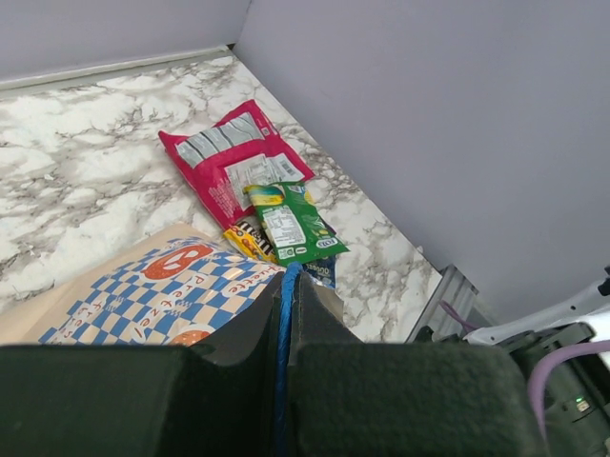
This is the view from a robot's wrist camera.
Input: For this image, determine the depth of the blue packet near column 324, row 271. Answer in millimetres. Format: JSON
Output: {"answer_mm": 662}
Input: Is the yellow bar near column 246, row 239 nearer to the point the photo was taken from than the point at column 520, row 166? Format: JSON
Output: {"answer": true}
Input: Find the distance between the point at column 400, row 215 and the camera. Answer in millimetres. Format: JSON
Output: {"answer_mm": 868}
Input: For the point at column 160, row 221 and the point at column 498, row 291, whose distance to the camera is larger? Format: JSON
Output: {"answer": "point at column 498, row 291"}
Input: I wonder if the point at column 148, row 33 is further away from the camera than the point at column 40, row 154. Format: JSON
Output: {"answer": true}
